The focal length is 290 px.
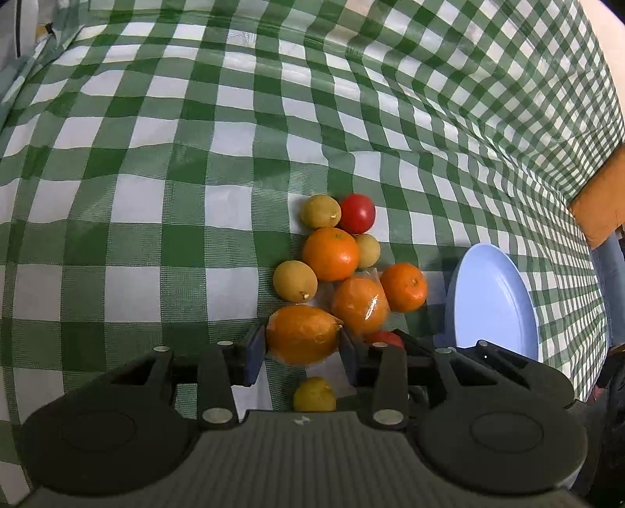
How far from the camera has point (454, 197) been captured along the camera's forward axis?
1.008 ft

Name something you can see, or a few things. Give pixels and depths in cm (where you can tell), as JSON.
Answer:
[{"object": "orange cushion", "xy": [598, 203]}, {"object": "light blue plate", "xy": [496, 297], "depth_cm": 28.4}, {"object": "small yellow fruit", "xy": [315, 395], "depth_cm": 14.8}, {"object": "plastic-wrapped orange", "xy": [303, 334], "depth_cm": 13.7}]

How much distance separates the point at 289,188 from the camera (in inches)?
8.24

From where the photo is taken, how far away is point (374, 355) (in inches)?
3.90

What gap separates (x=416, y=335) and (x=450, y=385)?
164 millimetres

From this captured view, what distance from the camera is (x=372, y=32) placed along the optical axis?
0.289 m

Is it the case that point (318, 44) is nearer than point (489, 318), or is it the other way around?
point (489, 318)

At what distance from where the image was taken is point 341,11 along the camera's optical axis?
259 mm

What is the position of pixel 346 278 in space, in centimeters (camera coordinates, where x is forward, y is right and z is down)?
(18.9, 2.7, 1.2)

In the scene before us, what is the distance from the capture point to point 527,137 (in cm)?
46.9

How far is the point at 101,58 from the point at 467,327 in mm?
441

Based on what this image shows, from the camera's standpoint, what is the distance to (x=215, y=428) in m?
0.055

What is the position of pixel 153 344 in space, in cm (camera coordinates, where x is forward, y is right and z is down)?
(13.7, -8.3, 4.6)

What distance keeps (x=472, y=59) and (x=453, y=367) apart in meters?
0.482

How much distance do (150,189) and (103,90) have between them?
0.114 m

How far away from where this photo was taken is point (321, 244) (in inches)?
7.23

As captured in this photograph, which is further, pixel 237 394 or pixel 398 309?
pixel 398 309
